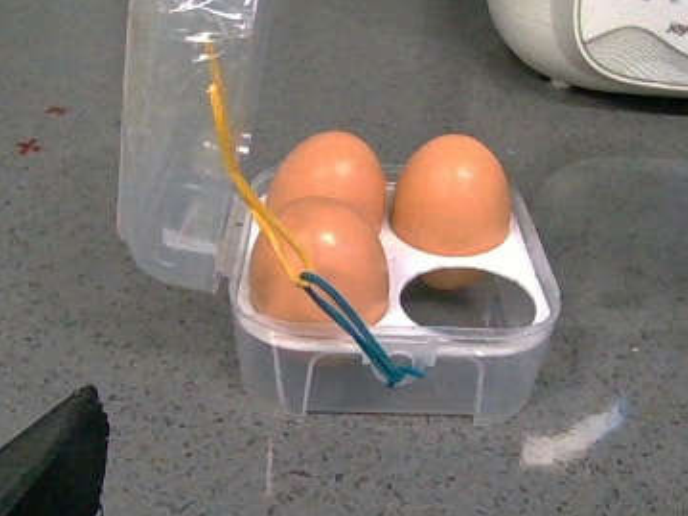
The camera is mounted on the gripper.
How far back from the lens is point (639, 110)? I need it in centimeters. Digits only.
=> 46.9
